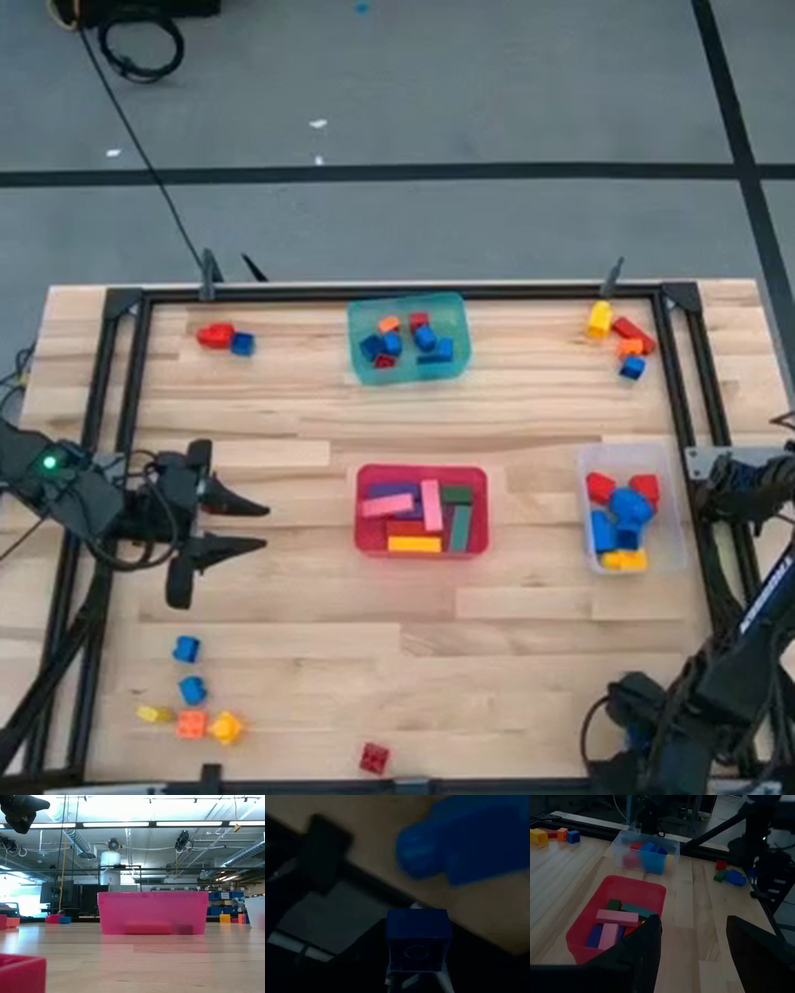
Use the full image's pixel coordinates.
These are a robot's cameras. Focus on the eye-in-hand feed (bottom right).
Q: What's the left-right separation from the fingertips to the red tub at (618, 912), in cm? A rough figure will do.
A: 13 to the left
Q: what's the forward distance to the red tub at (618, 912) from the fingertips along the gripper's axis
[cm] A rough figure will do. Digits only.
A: 25
